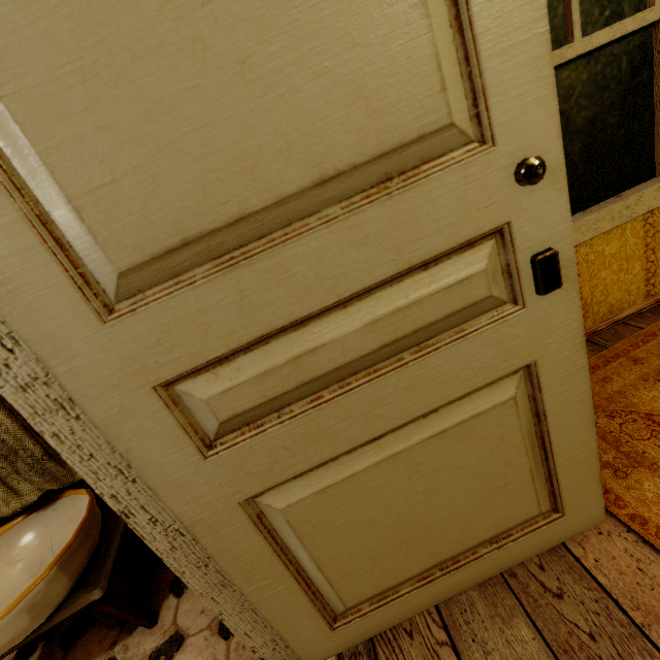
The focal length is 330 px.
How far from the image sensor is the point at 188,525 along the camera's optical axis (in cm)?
81

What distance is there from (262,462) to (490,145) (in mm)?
844

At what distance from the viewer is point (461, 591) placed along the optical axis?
1.10m

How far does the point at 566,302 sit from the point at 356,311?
522 mm

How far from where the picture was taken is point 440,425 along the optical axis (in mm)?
859

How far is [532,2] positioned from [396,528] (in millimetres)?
1213

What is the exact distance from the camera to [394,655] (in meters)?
1.05

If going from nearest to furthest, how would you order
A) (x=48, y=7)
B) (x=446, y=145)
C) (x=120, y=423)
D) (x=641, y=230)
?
(x=48, y=7)
(x=446, y=145)
(x=120, y=423)
(x=641, y=230)

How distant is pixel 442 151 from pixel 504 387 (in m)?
0.60

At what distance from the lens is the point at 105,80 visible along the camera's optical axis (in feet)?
1.67

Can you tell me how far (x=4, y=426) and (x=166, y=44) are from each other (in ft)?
5.35

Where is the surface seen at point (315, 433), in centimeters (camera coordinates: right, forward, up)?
(-4, 79, -25)

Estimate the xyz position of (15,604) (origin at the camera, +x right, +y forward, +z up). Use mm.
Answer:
(-1057, 1111, -926)

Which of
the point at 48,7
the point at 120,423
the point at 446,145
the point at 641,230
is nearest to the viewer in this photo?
the point at 48,7

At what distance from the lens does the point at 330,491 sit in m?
0.86

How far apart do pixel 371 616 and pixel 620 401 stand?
1.39 metres

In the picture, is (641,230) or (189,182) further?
(641,230)

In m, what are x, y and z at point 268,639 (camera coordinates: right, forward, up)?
(-0.20, 1.05, -0.99)

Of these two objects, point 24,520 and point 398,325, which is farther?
point 24,520

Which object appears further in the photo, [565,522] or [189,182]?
[565,522]

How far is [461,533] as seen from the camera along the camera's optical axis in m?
1.00

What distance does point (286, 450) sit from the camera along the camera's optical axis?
791 millimetres

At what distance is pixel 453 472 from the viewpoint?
0.92 metres
